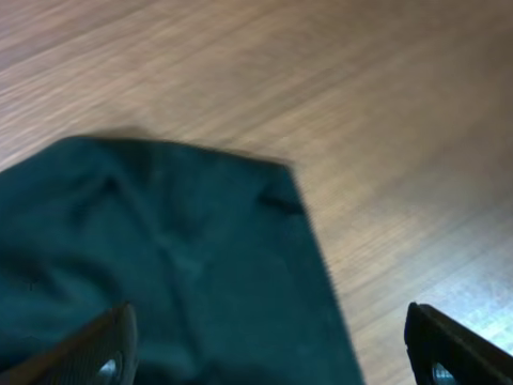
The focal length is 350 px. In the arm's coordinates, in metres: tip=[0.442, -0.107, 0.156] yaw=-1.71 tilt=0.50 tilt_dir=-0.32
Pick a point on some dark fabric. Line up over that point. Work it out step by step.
Dark fabric: pixel (158, 225)
Spot straight below the gripper: (258, 252)
Offset right in the picture ~ -0.072 m
Offset up in the picture ~ 0.020 m
Picture right, in the arm's axes = (cos(yaw), sin(yaw)) = (cos(-1.71), sin(-1.71)) = (-0.139, -0.990)
Picture up, in the arm's axes = (-sin(yaw), cos(yaw)) = (0.990, -0.139)
Move = offset right * picture right + offset up * picture up = -0.072 * (-0.139, -0.990) + 0.020 * (0.990, -0.139) = (0.030, 0.068) m
Target = tip + move = (0.442, -0.107) + (0.030, 0.068) = (0.472, -0.039) m
Length of the move = sqrt(0.030**2 + 0.068**2) = 0.074 m
Lined up to begin with (within 0.02 m)? 0.074 >= 0.02, so no
